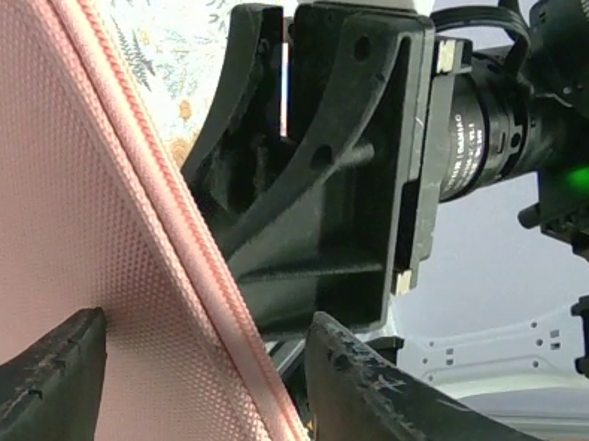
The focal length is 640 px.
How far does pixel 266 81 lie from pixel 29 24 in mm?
124

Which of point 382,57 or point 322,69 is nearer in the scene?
point 382,57

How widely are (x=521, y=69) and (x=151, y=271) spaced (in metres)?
0.18

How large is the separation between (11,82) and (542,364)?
20.78 inches

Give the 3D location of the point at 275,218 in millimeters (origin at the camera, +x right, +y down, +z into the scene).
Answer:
(-6, -1, 196)

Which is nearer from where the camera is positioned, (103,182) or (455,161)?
(103,182)

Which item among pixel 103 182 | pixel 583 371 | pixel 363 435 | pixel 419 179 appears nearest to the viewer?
pixel 363 435

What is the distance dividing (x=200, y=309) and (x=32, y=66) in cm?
5.9

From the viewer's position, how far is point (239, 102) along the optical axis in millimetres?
228

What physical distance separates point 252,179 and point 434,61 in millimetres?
77

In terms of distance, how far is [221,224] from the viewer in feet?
0.77

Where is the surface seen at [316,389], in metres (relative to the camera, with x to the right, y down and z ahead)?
(0.004, 0.032, 0.123)

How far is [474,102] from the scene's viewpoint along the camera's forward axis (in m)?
0.24

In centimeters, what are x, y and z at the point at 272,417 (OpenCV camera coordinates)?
(-0.5, 4.2, 13.7)

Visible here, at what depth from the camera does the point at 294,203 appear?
0.20 m

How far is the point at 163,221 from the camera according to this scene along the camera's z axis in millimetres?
126

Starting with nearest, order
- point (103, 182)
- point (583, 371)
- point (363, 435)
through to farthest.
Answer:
point (363, 435) < point (103, 182) < point (583, 371)

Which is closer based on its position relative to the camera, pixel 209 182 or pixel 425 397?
pixel 425 397

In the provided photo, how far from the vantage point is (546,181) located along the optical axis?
30.2 cm

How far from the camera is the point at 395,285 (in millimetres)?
228

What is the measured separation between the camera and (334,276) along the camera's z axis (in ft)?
0.72

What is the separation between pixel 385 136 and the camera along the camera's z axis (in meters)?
0.20

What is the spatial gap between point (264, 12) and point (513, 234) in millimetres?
788
